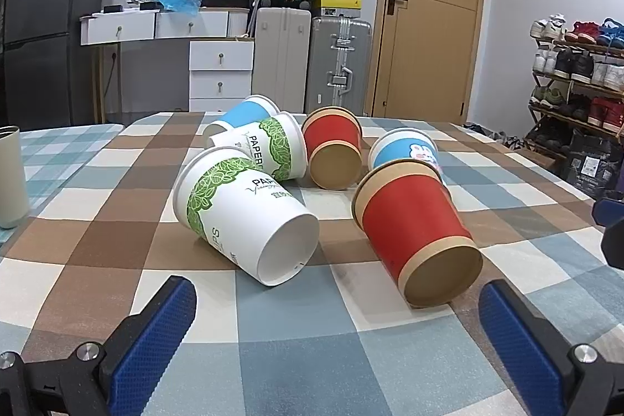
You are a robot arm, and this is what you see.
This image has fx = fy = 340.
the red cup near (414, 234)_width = 2.4 inches
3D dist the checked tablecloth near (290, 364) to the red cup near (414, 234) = 4.3 inches
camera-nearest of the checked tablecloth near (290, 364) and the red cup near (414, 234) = the checked tablecloth
